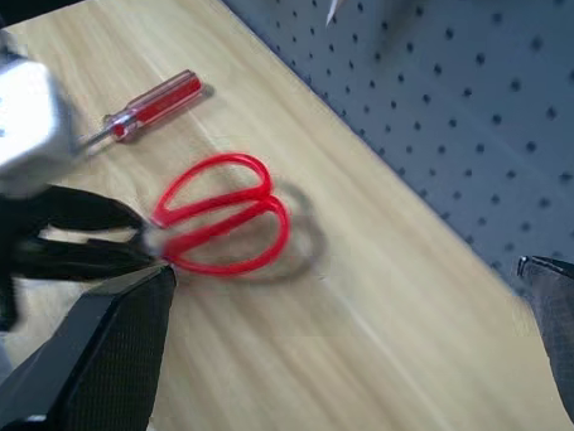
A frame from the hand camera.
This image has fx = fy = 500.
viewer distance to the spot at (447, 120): 33 cm.
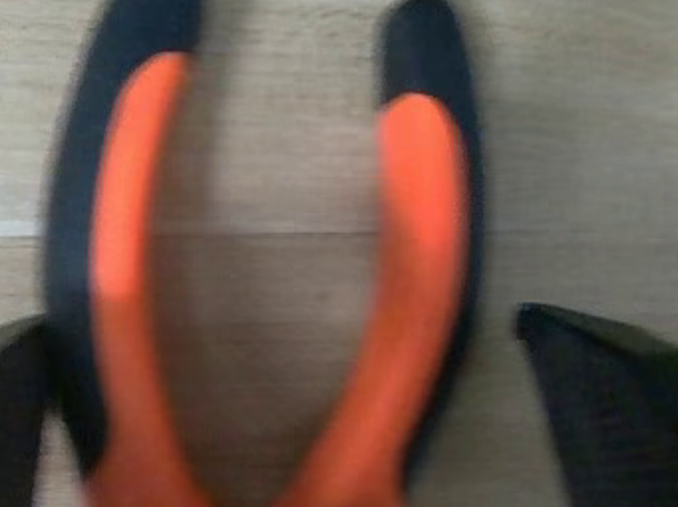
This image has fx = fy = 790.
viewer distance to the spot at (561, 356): 10 cm.
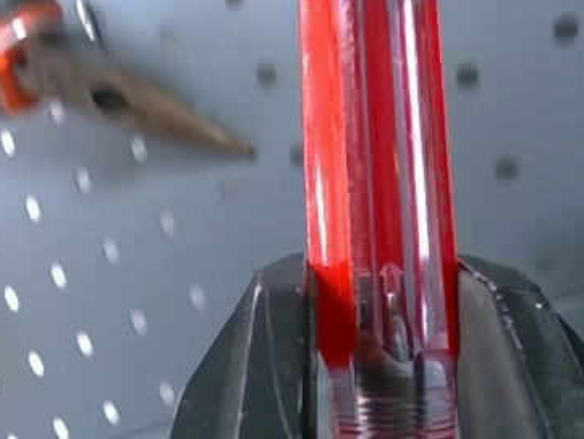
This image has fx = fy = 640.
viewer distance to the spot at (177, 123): 19 cm.
